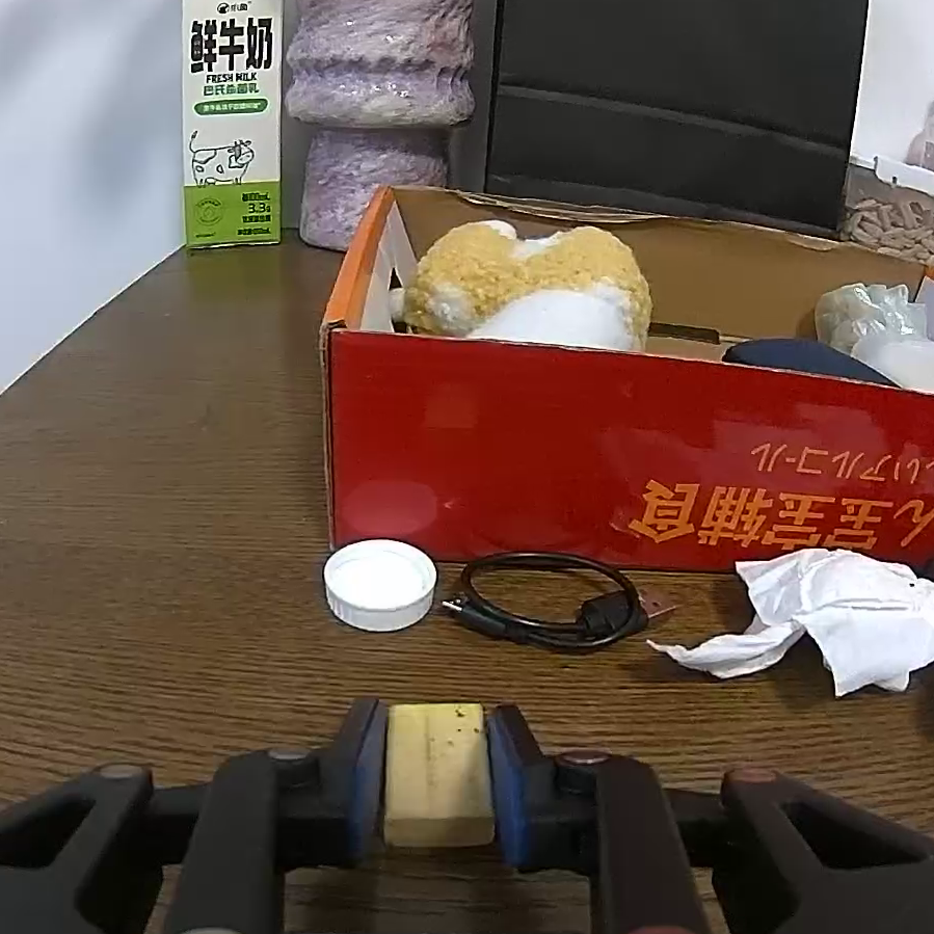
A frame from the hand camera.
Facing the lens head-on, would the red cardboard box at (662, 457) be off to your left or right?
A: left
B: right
A

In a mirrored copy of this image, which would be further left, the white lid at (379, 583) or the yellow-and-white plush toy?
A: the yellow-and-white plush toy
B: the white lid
A

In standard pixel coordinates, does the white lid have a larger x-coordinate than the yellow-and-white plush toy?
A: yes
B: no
B

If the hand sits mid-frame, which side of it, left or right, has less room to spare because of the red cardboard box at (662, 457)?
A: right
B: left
A

